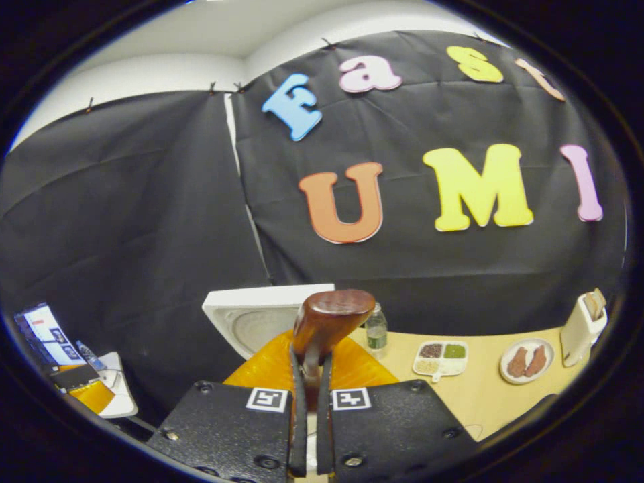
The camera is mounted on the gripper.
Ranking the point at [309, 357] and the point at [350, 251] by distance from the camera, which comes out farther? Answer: The point at [350, 251].
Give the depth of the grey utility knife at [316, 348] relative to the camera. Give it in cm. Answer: Grey utility knife not visible.
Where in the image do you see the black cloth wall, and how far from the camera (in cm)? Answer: [143, 201], 74.9 centimetres
